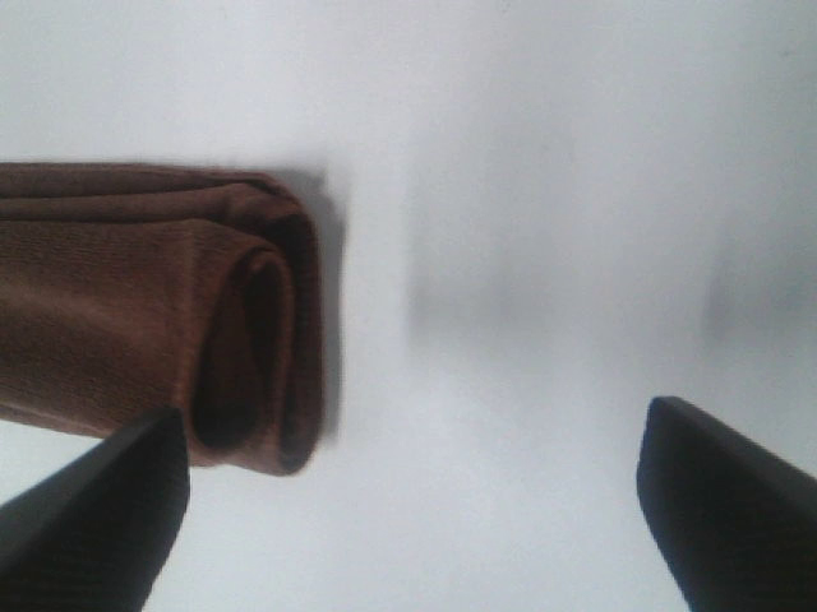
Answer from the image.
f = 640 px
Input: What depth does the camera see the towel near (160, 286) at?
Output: ~19.1 cm
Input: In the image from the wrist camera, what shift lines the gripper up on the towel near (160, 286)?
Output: Left: 7.3 cm / up: 0.3 cm
